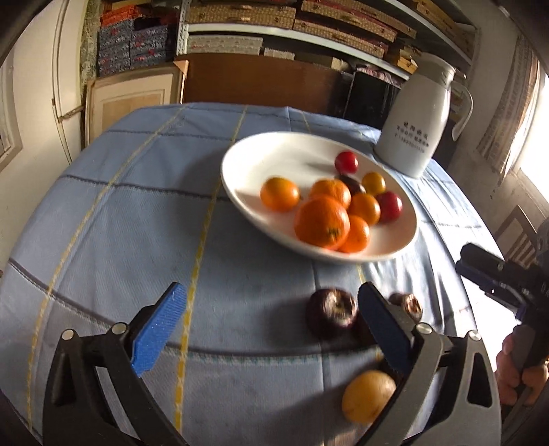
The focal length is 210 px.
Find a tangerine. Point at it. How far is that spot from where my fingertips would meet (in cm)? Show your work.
Where the fingertips would meet: pixel (271, 280), depth ≈ 13.1 cm
Tangerine: pixel (321, 223), depth ≈ 15.4 cm
Ahead = object depth − fingertip depth = 15.4 − 13.1 = 2.3 cm
Right of the fingertips ≈ 3.7 cm
Down from the fingertips ≈ -3.6 cm
Distance = √(ahead² + right² + down²) = √(2.3² + 3.7² + (-3.6)²) = 5.7 cm
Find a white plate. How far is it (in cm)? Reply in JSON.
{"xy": [304, 158], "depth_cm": 32.4}
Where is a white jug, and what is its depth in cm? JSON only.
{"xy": [414, 126], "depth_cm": 33.1}
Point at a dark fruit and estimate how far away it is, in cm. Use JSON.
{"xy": [332, 308], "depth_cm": 14.9}
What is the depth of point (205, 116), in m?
0.417
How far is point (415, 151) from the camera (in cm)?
36.0
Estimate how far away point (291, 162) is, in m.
0.312
